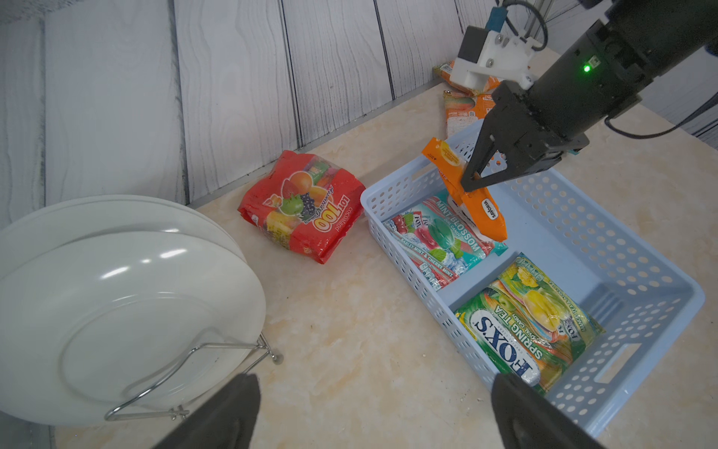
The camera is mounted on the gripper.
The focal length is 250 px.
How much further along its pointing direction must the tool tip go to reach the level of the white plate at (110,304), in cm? 8.0 centimeters
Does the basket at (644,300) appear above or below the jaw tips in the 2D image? Above
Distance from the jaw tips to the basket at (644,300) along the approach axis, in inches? 7.5 inches
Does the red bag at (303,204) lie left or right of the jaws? Left
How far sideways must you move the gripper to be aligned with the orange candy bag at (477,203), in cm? Right: 12.7 centimeters
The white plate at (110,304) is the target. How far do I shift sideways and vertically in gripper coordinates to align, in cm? Left: 18.8 centimeters / down: 3.6 centimeters
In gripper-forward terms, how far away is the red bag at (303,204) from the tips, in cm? 28.8 centimeters
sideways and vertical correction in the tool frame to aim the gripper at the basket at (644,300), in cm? Right: 35.8 centimeters / down: 12.5 centimeters
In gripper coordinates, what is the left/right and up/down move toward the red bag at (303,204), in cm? Left: 9.4 centimeters / down: 4.1 centimeters
